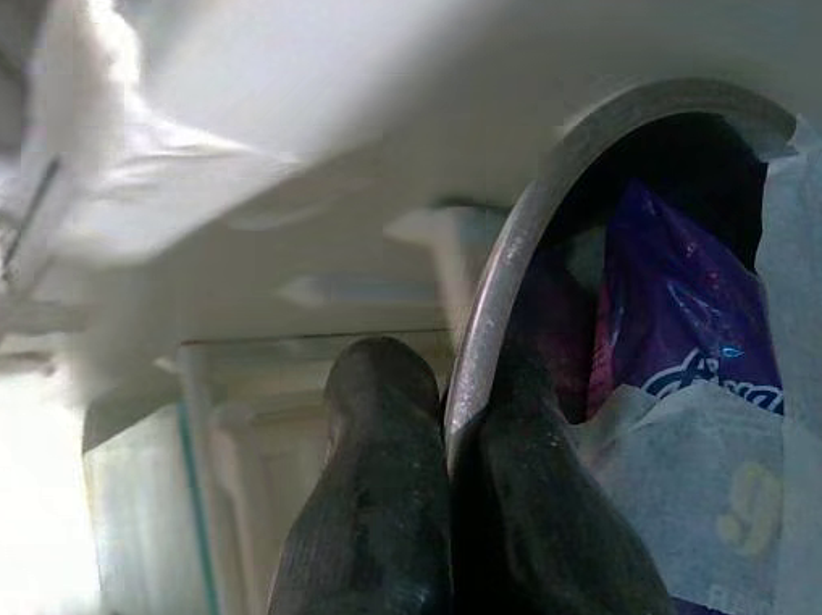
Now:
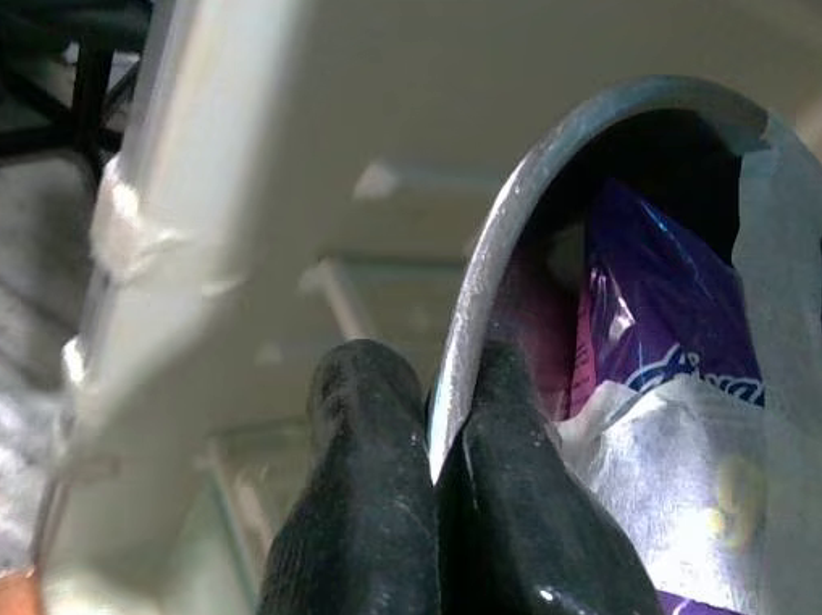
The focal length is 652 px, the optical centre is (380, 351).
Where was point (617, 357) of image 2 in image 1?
moved
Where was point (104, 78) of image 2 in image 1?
out of view
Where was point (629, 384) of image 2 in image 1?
moved
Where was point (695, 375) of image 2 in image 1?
moved
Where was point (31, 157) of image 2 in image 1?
out of view
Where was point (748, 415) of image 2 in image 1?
moved
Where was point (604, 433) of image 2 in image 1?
moved
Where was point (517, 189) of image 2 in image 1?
moved
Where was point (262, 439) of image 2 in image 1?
[255, 368]
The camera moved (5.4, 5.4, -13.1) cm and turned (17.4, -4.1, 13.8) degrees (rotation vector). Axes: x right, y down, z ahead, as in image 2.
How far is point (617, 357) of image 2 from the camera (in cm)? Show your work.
Same point in image 1: it moved, so can't triangulate
Estimated depth ≈ 11.4 cm
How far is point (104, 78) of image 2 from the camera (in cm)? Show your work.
Same point in image 1: out of view, so can't triangulate
Estimated depth ≈ 95.2 cm
